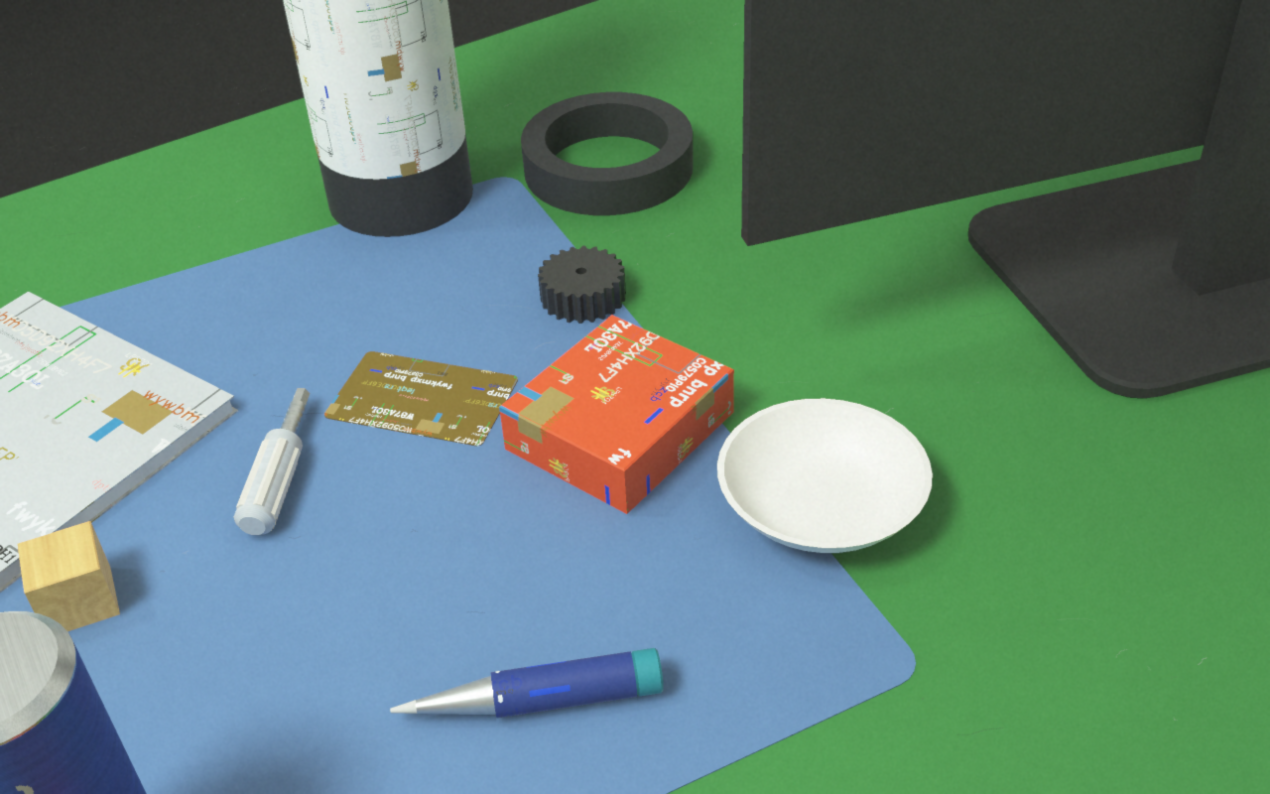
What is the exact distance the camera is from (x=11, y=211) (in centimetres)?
85.6

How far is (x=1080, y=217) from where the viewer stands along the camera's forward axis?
78.9cm

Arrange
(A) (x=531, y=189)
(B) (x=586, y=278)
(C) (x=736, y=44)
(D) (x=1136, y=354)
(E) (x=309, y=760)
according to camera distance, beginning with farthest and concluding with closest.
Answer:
(C) (x=736, y=44), (A) (x=531, y=189), (B) (x=586, y=278), (D) (x=1136, y=354), (E) (x=309, y=760)

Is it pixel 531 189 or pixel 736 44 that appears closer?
pixel 531 189

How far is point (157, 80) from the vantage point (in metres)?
2.800

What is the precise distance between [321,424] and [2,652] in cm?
28.4

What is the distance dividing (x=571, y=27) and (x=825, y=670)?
0.597m

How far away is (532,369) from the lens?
0.722m

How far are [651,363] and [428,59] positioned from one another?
22.4 centimetres

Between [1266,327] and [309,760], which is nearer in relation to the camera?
[309,760]

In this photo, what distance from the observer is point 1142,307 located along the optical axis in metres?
0.726

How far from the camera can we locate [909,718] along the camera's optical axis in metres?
0.552

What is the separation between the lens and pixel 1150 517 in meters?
0.628

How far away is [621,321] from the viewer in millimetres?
702

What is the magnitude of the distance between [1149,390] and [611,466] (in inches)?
10.65

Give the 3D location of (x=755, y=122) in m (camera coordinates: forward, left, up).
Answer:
(0.608, -0.053, 0.120)

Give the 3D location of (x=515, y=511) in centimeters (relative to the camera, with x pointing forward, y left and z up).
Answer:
(64.5, 5.5, -5.3)

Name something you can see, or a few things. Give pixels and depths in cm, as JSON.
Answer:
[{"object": "screwdriver", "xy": [272, 472], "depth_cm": 64.4}, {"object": "card", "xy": [423, 398], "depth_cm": 70.7}]
